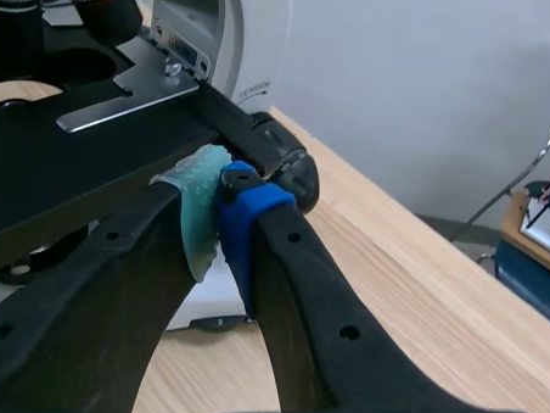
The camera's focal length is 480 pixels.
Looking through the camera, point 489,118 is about 125.0 cm away.
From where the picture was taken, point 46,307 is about 7.0 cm away.
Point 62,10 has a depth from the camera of 22.9 cm.
